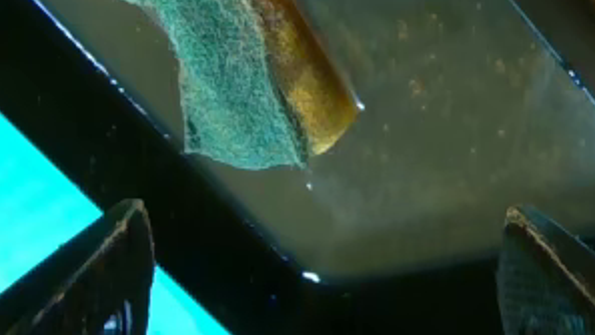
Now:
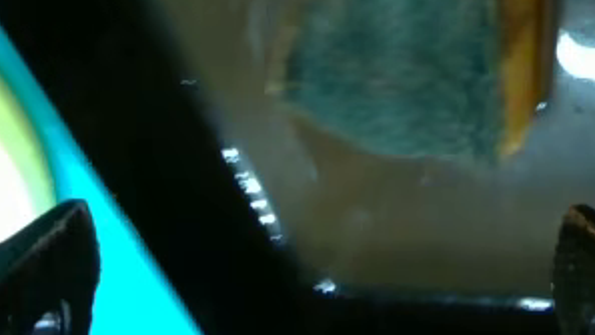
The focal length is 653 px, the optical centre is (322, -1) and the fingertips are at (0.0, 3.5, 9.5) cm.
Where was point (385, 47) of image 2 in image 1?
[210, 103]
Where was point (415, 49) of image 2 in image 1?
[228, 100]
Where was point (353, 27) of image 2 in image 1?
[196, 96]
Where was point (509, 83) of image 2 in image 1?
[299, 106]
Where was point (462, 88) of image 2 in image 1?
[268, 117]
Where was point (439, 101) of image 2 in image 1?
[262, 128]
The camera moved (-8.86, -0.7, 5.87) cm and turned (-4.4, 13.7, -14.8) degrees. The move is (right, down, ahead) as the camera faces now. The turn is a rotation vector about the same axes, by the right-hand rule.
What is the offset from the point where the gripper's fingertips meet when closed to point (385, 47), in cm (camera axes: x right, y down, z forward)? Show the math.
Same point in image 1: (210, 103)
Lens distortion: small
Without the rotation = (210, 103) rotated by (4.4, -13.7, 14.8) degrees = (24, 3)
Shift in x = 24 − 385 = -361 px
Pixels from centre = 24 − 322 = -298 px
Depth = (focal length × move right − pixels from centre × move ahead) / shift = (653 × (-8.86) − (-298) × 5.87) / (-361) = (-5785.58 − (-1749.26)) / (-361) = -4036.32 / (-361) = 11.2 cm
Right of the camera = (x − centre x) × depth / focal length = (385 − 322) × 11.2 / 653 = 1.1 cm
Down from the camera = (y − centre y) × depth / focal length = (47 − (-1)) × 11.2 / 653 = 0.8 cm
From the fingertips = (right, down, depth) − fingertips = (1.1, 0.8, 11.2) − (0.0, 3.5, 9.5) = (1.1, -2.7, 1.7) cm
Between the fingers? no
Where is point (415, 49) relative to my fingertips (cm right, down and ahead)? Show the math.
Same point in image 1: (228, 100)
Lens distortion: small
Without the rotation = (228, 100) rotated by (4.4, -13.7, 14.8) degrees = (44, 5)
Shift in x = 44 − 415 = -371 px
Pixels from centre = 44 − 322 = -278 px
Depth = (focal length × move right − pixels from centre × move ahead) / shift = (653 × (-8.86) − (-278) × 5.87) / (-371) = (-5785.58 − (-1631.86)) / (-371) = -4153.72 / (-371) = 11.2 cm
Right of the camera = (x − centre x) × depth / focal length = (415 − 322) × 11.2 / 653 = 1.6 cm
Down from the camera = (y − centre y) × depth / focal length = (49 − (-1)) × 11.2 / 653 = 0.9 cm
From the fingertips = (right, down, depth) − fingertips = (1.6, 0.9, 11.2) − (0.0, 3.5, 9.5) = (1.6, -2.6, 1.7) cm
Between the fingers? no
